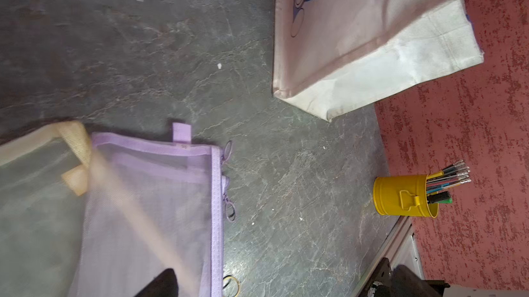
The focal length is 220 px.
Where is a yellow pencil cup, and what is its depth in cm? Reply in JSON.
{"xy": [400, 193], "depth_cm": 48.5}
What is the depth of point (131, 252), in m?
0.20
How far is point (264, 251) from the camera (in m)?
0.30
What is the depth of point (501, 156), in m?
0.51
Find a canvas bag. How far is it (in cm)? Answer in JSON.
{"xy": [374, 29], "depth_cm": 24.1}
